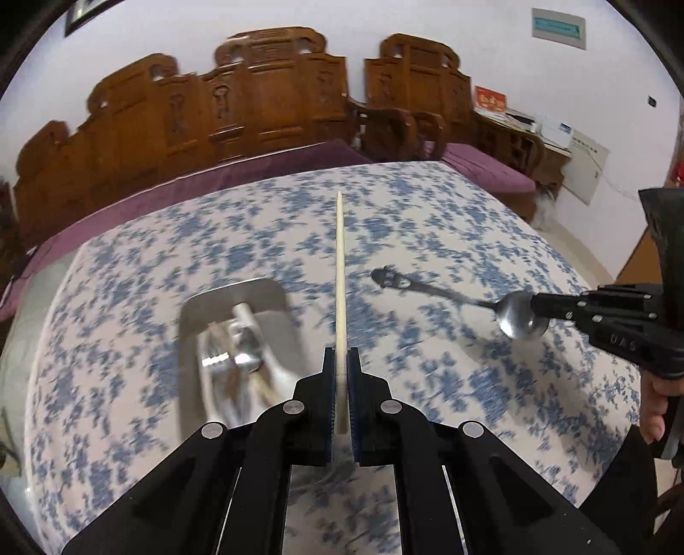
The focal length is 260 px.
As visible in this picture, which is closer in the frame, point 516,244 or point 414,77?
point 516,244

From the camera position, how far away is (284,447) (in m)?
0.065

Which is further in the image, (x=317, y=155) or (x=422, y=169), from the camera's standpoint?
(x=317, y=155)

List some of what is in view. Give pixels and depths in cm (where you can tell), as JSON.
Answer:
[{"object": "spoon", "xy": [513, 316], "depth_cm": 19.0}, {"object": "grey tray", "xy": [193, 308], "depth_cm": 25.7}, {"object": "pale chopstick", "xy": [340, 273]}]

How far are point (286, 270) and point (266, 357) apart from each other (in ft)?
0.473

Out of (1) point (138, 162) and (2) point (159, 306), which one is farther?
(1) point (138, 162)

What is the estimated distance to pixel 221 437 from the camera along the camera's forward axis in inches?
2.55

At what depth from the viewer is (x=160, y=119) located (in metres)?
0.793

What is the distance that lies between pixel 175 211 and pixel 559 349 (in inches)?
30.24

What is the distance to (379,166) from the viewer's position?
63.6cm

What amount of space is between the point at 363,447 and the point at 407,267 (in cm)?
32.2

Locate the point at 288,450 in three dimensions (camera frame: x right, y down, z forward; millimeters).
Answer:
(-16, 48, 67)

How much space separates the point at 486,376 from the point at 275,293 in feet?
0.836

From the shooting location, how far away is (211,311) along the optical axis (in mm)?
274

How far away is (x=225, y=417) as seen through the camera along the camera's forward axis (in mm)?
219

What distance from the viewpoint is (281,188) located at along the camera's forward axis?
1.767 feet

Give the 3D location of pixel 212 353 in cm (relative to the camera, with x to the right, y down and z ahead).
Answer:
(-14.5, 7.0, 26.4)

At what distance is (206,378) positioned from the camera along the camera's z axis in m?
0.242
